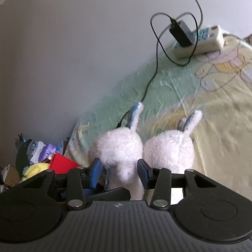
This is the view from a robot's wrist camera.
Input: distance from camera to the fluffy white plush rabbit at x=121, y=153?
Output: It's 13.2 cm away.
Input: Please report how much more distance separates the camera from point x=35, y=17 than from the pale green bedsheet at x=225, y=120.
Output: Just about 17.7 cm.
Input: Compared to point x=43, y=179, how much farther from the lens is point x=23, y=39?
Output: 34.8 cm farther.
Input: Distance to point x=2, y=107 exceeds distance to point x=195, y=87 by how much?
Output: My estimate is 45.9 cm.
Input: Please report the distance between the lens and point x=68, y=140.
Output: Looks like 77.3 cm.
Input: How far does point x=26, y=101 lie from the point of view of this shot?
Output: 68.8 cm from the camera.
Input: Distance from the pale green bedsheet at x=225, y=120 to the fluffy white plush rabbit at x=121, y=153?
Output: I'd say 17.0 cm.
